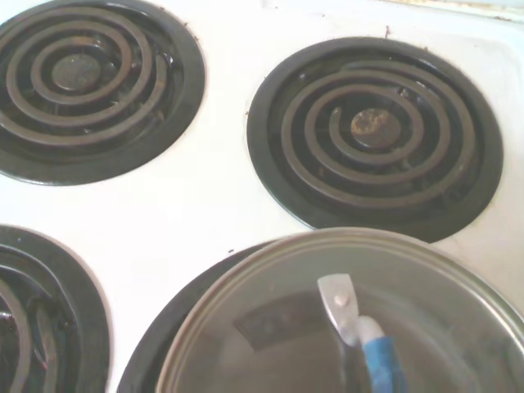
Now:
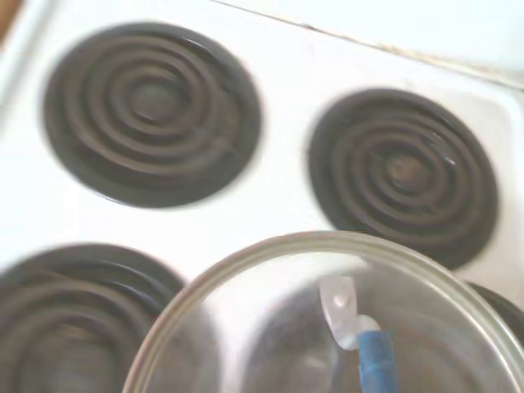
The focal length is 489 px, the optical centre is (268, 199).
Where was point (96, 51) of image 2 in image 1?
[22, 27]
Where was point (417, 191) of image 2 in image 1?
[385, 147]
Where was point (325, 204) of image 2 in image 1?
[268, 170]
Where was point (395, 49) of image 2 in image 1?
out of view
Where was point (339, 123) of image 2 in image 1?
[292, 78]
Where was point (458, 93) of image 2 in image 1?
[450, 35]
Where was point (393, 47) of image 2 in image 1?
out of view
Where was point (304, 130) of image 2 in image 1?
[252, 90]
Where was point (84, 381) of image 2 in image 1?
out of view
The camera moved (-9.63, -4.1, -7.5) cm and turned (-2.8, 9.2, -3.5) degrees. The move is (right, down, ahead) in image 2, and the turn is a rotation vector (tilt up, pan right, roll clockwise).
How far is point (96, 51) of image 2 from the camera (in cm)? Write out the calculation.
Same point in image 1: (22, 27)
Lens distortion: small
Without the rotation = (22, 27) rotated by (2.8, -9.2, 3.5) degrees = (-79, -39)
Disparity in x = -79 - 96 = -175 px
Pixels from centre = -79 - 268 = -347 px
Depth = (focal length * move right - pixels from centre * move ahead) / disparity = (489 * (-9.63) - (-347) * (-7.5)) / (-175) = (-4709.07 - 2602.5) / (-175) = -7311.57 / (-175) = 41.8 cm
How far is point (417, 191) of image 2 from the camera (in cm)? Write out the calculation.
Same point in image 1: (385, 147)
Lens distortion: small
Without the rotation = (385, 147) rotated by (2.8, -9.2, 3.5) degrees = (308, 129)
Disparity in x = 308 - 417 = -109 px
Pixels from centre = 308 - 268 = 40 px
Depth = (focal length * move right - pixels from centre * move ahead) / disparity = (489 * (-9.63) - 40 * (-7.5)) / (-109) = (-4709.07 - (-300)) / (-109) = -4409.07 / (-109) = 40.5 cm
